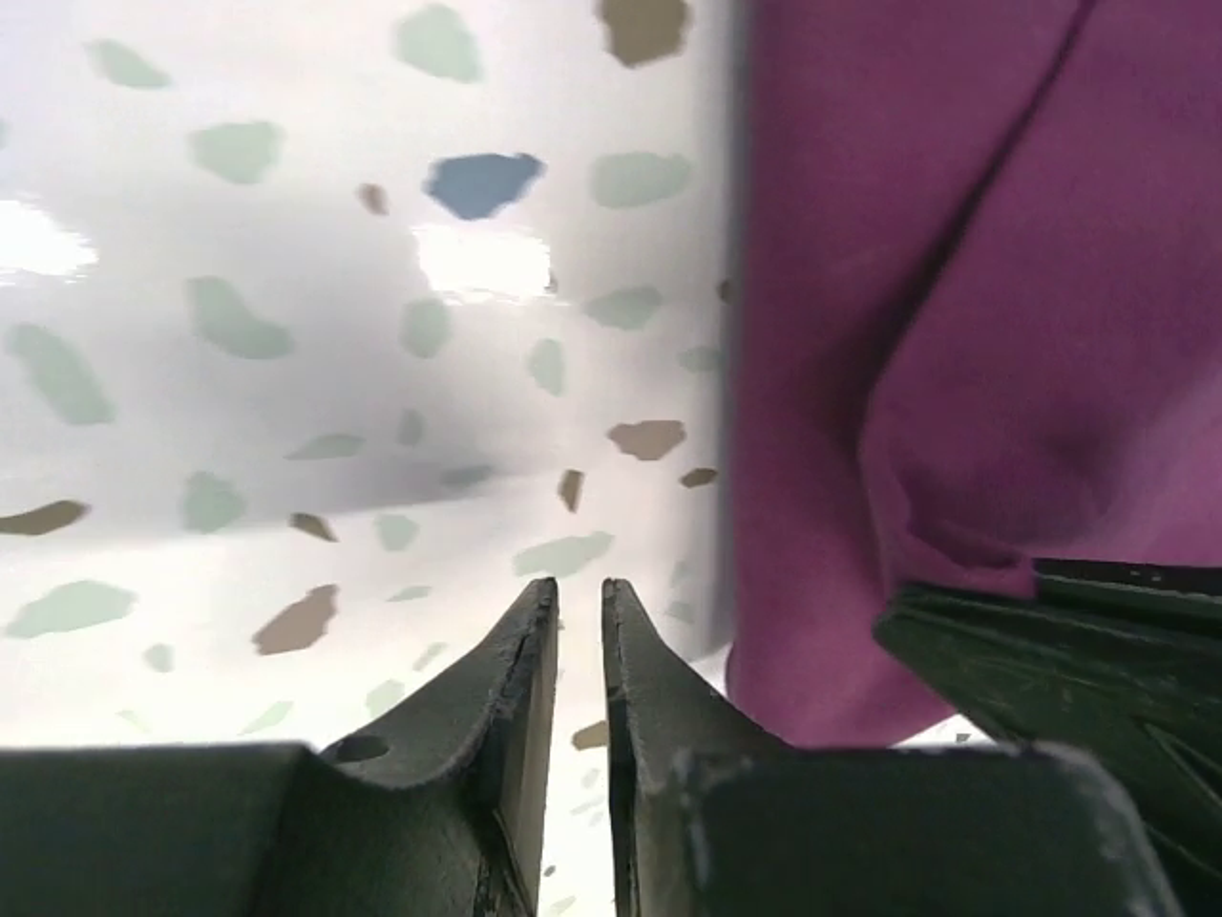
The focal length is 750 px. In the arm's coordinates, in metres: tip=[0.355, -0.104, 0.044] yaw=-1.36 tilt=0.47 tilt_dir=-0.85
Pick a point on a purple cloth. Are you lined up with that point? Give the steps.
Purple cloth: pixel (978, 383)
Spot straight below the gripper: (529, 495)
Gap right in the picture ≈ 0.088 m
Gap up in the picture ≈ 0.031 m
Picture right, in the arm's axes = (cos(yaw), sin(yaw)) = (cos(-1.36), sin(-1.36)) = (0.209, -0.978)
Picture up, in the arm's axes = (-sin(yaw), cos(yaw)) = (0.978, 0.209)
Move = gap right · picture right + gap up · picture up = 0.088 · (0.209, -0.978) + 0.031 · (0.978, 0.209) = (0.049, -0.080) m
New position = tip + move = (0.355, -0.104) + (0.049, -0.080) = (0.404, -0.184) m
Distance to move = √(0.049² + (-0.080)²) = 0.094 m
Lined up (within 0.02 m)? 0.094 ≥ 0.02, so no
